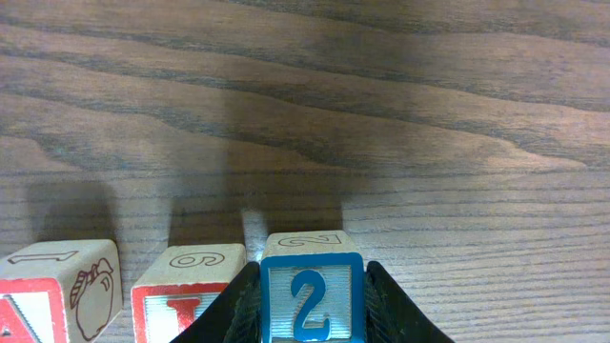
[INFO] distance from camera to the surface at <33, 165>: 10.9 cm.
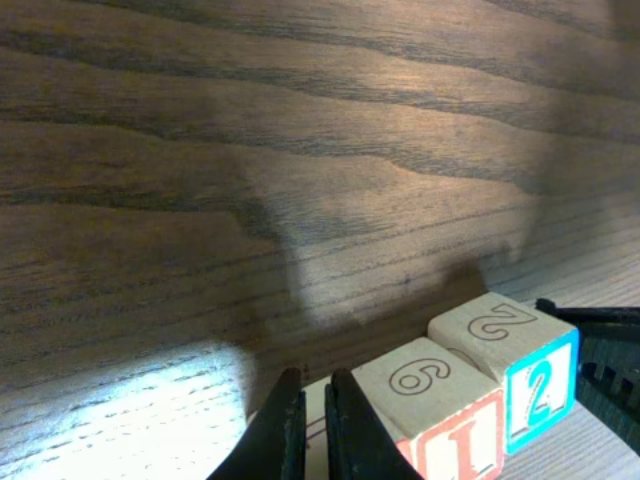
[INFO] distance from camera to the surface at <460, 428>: 10.5 cm.
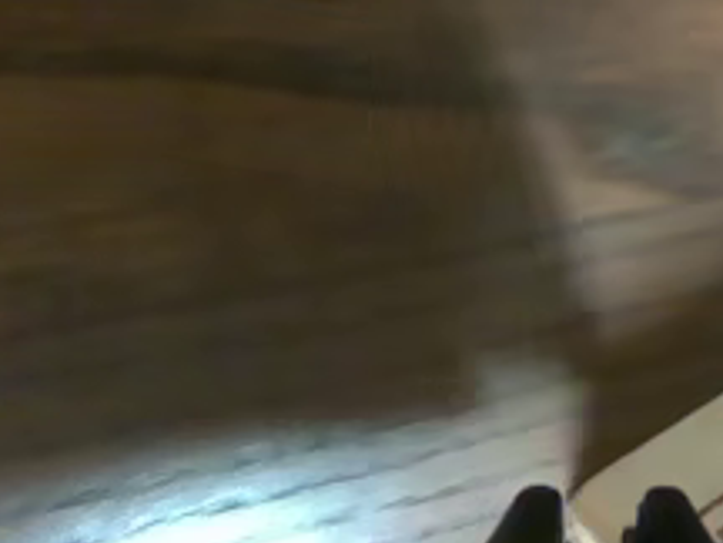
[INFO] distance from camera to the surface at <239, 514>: 10.5 cm.
